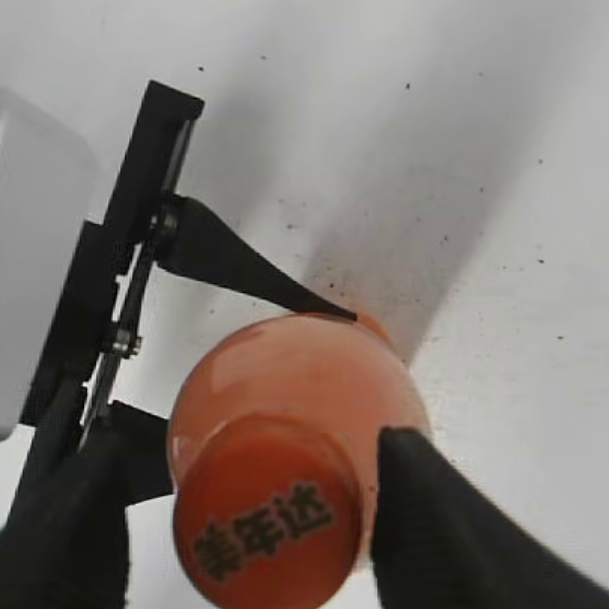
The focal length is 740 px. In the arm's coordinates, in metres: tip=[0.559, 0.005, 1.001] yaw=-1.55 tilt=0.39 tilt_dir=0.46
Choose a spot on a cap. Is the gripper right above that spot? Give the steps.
Cap: pixel (269, 536)
Spot straight below the gripper: (251, 488)
Error right in the picture ≈ 0.004 m
Error up in the picture ≈ -0.003 m
Picture right, in the arm's axes = (cos(yaw), sin(yaw)) = (cos(-1.55), sin(-1.55)) = (0.021, -1.000)
Picture up, in the arm's axes = (-sin(yaw), cos(yaw)) = (1.000, 0.021)
Move = error right × picture right + error up × picture up = 0.004 × (0.021, -1.000) + (-0.003) × (1.000, 0.021) = (-0.003, -0.004) m
Target = tip + move = (0.559, 0.005) + (-0.003, -0.004) = (0.556, 0.001) m
Length of the move = √((-0.003)² + (-0.004)²) = 0.005 m
Lined up (within 0.02 m)? 0.005 < 0.02, so yes
